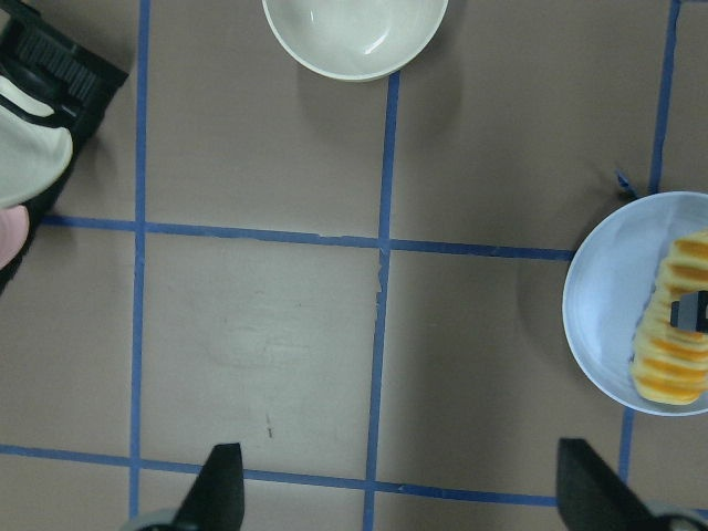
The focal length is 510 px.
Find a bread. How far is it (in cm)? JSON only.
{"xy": [669, 364], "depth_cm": 43.7}
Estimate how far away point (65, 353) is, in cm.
51.5
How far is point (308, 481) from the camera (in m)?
0.510
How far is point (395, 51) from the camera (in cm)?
44.6
